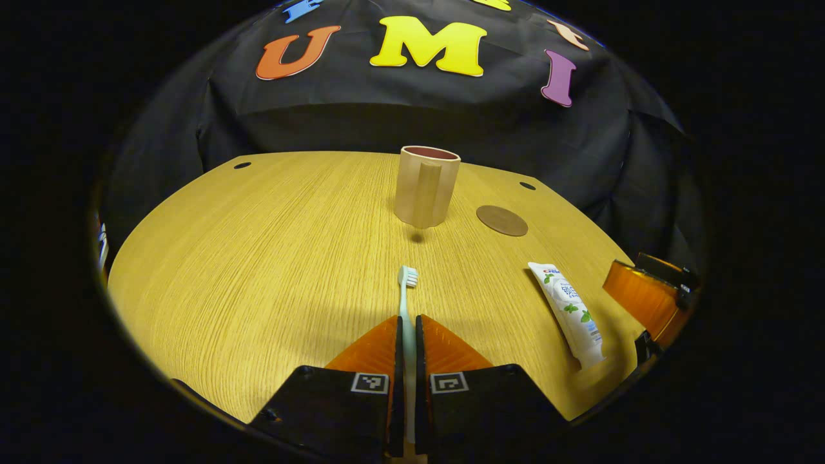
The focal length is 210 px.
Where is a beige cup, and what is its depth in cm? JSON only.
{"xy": [427, 187], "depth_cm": 18.5}
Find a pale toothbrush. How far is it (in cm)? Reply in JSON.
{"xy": [409, 338], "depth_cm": 12.4}
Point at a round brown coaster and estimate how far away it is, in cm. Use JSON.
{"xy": [501, 220], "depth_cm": 30.3}
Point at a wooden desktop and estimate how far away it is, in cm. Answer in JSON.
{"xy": [258, 258], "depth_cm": 17.2}
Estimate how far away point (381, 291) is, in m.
0.171
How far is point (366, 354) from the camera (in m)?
0.092
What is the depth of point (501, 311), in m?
0.165
